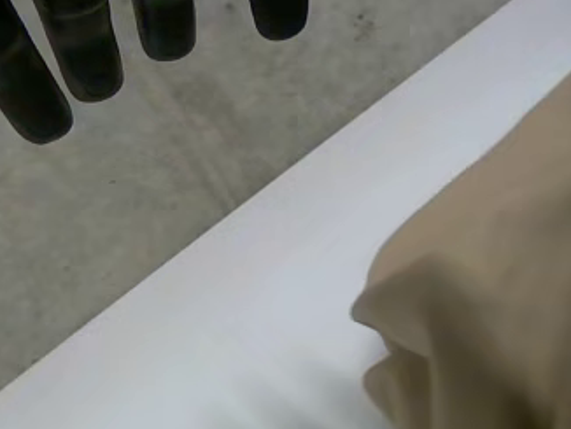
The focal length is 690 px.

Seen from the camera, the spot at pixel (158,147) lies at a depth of 63.2 centimeters.
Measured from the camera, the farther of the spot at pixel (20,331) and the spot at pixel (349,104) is the spot at pixel (349,104).
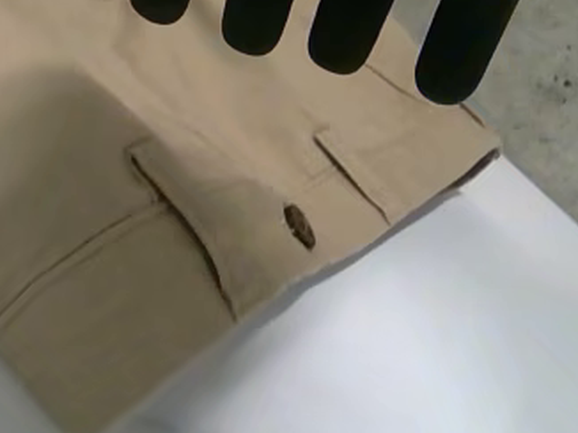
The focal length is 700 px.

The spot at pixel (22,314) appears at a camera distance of 18.1 centimeters.
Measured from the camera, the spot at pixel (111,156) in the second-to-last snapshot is 61.5 centimeters away.
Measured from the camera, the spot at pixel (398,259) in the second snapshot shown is 35.8 centimeters away.
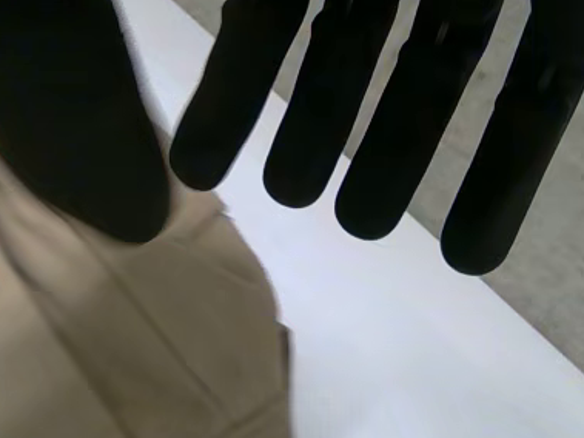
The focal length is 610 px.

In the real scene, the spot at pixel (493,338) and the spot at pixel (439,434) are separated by 19.3 centimeters, point to point.
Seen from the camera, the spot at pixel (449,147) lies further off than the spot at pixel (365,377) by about 26.6 centimeters.
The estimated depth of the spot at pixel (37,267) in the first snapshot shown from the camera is 59.7 centimeters.
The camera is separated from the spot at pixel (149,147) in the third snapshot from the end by 62.9 centimeters.
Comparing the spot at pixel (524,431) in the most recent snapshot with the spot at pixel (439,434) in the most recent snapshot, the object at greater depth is the spot at pixel (524,431) in the most recent snapshot.
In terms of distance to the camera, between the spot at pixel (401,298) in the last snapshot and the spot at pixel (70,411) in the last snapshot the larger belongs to the spot at pixel (401,298) in the last snapshot.
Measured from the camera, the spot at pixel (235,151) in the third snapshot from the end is 66.3 centimeters away.
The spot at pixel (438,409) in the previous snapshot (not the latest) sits 28.6 centimeters from the camera.
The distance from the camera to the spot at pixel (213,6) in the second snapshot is 34.6 centimeters.
